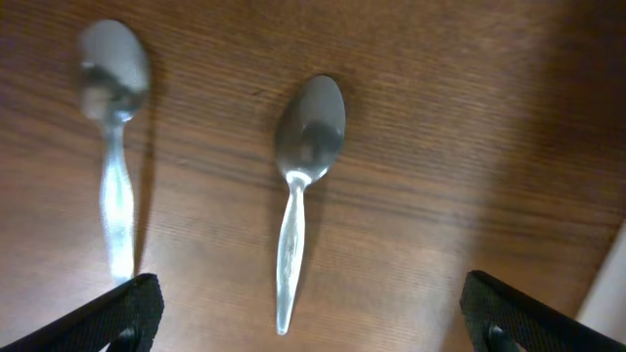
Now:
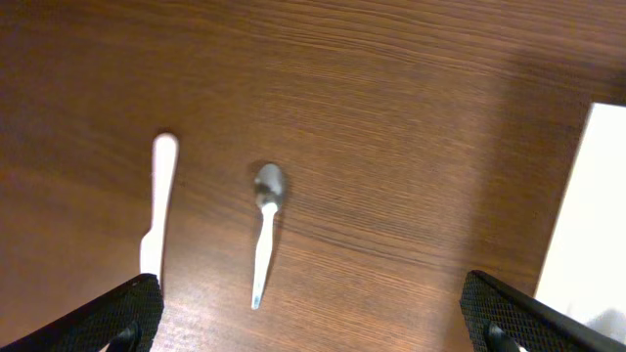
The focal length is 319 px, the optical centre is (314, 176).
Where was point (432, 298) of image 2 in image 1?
[434, 271]
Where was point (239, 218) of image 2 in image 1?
[68, 142]
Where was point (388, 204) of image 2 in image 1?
[361, 103]
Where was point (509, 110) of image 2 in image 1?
out of view
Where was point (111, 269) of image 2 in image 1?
out of view
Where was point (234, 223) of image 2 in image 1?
[60, 152]
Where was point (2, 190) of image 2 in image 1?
out of view
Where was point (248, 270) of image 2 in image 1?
[105, 238]
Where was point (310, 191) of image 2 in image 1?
[203, 79]
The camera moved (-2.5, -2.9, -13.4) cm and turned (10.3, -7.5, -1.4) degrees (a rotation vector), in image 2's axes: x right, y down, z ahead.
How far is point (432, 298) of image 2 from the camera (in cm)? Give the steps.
Same point in image 1: (434, 271)
Lens distortion: small
Without the rotation = (434, 271) rotated by (-10.3, 7.5, 1.4) degrees = (493, 350)
Parallax in x = 493 - 432 = 61 px
Pixels from centre = 493 - 314 = 179 px
Depth = (focal length · move right - pixels from centre · move ahead) / parallax = (319 · (-2.5) - 179 · (-13.4)) / 61 = (-797.5 - (-2398.6)) / 61 = 1601.1 / 61 = 26.2 cm
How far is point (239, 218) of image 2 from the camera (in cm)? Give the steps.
Same point in image 1: (68, 142)
Lens distortion: small
Without the rotation = (68, 142) rotated by (-10.3, 7.5, 1.4) degrees = (130, 195)
Parallax in x = 130 - 239 = -109 px
Pixels from centre = 130 - 314 = -184 px
Depth = (focal length · move right - pixels from centre · move ahead) / parallax = (319 · (-2.5) - (-184) · (-13.4)) / (-109) = (-797.5 - 2465.6) / (-109) = -3263.1 / (-109) = 29.9 cm
